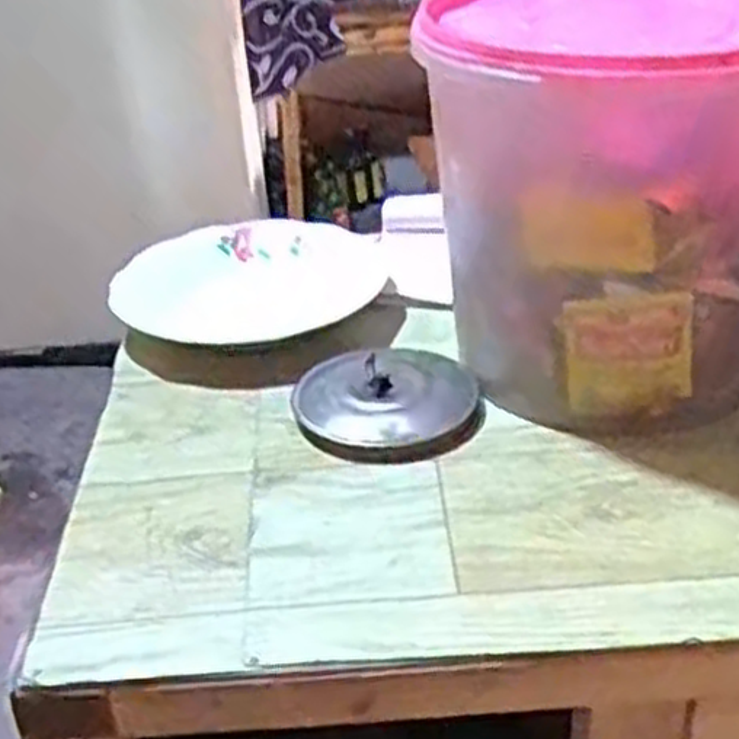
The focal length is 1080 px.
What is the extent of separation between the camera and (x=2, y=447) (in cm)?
276.8

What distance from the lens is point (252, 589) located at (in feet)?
1.867

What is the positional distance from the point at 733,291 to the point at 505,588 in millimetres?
220

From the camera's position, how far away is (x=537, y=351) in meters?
0.687

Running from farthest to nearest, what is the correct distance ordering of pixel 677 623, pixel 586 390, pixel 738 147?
1. pixel 586 390
2. pixel 738 147
3. pixel 677 623

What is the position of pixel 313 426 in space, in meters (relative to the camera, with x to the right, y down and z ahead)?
(-0.036, 0.037, 0.694)

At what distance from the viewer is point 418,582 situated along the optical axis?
1.853 feet

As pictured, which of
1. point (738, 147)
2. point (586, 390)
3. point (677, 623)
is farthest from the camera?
point (586, 390)

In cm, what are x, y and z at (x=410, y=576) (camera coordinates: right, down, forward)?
(2.2, 11.1, 56.9)

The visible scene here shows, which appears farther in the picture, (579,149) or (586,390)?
(586,390)

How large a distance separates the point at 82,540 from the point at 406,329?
1.030 ft

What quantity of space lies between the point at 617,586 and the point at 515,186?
0.807ft

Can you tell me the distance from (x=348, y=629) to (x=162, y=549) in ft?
0.426

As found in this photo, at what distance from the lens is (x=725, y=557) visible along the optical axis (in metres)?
0.573

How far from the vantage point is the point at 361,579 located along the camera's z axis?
22.39 inches

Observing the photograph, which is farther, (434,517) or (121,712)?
(434,517)

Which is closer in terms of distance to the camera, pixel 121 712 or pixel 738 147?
pixel 121 712

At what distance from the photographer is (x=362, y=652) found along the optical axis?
0.526 metres

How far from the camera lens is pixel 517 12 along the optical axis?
71.1 cm

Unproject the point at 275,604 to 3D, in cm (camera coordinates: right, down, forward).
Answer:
(-4.9, 12.3, 55.8)

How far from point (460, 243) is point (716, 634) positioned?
30.7cm

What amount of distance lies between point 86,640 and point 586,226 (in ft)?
1.182

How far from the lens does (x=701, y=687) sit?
0.535 meters
